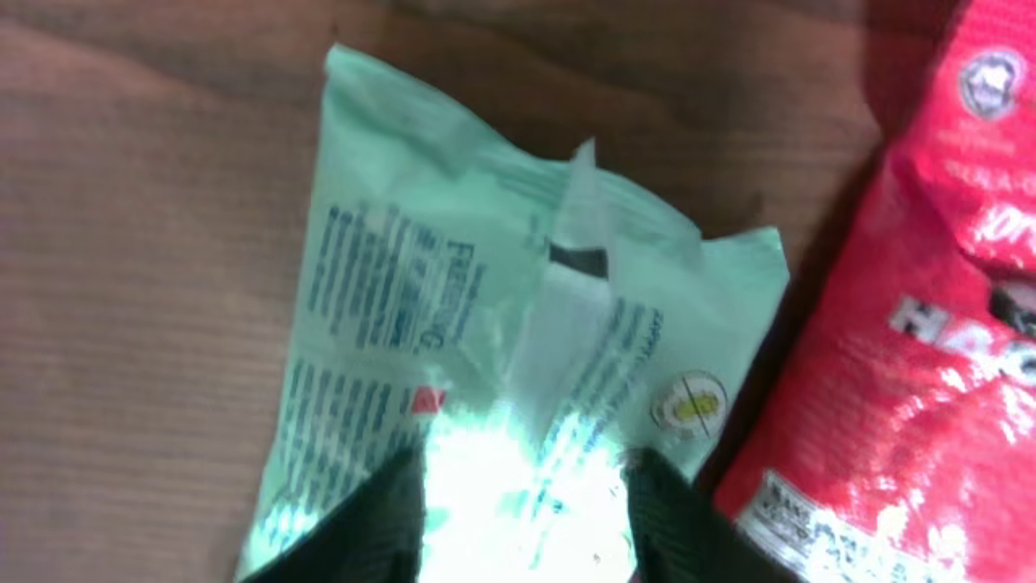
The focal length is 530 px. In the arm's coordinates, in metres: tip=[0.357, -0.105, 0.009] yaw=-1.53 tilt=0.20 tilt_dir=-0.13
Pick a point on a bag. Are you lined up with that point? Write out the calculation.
Bag: at (879, 486)
Where the gripper would land: (516, 470)
Error right in the picture ~ 0.060 m
Error up in the picture ~ 0.004 m
Picture right, in the arm's axes = (cos(yaw), sin(yaw)) = (cos(-1.53), sin(-1.53)) = (0.041, -0.999)
Picture up, in the arm's axes = (-sin(yaw), cos(yaw)) = (0.999, 0.041)
Move = error right * picture right + error up * picture up = 0.060 * (0.041, -0.999) + 0.004 * (0.999, 0.041) = (0.006, -0.060) m
New position = tip + move = (0.357, -0.105) + (0.006, -0.060) = (0.363, -0.165) m
Length of the move = sqrt(0.006**2 + (-0.060)**2) = 0.060 m
Lined up (within 0.02 m)? 0.060 >= 0.02, so no
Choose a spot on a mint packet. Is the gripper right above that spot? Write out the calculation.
Mint packet: at (465, 329)
Where the gripper would land: (516, 470)
Error right in the picture ~ -0.009 m
Error up in the picture ~ 0.027 m
Picture right, in the arm's axes = (cos(yaw), sin(yaw)) = (cos(-1.53), sin(-1.53)) = (0.041, -0.999)
Picture up, in the arm's axes = (-sin(yaw), cos(yaw)) = (0.999, 0.041)
Move = error right * picture right + error up * picture up = -0.009 * (0.041, -0.999) + 0.027 * (0.999, 0.041) = (0.027, 0.010) m
New position = tip + move = (0.357, -0.105) + (0.027, 0.010) = (0.384, -0.095) m
Length of the move = sqrt(0.027**2 + 0.010**2) = 0.029 m
Lined up (within 0.02 m)? 0.029 >= 0.02, so no
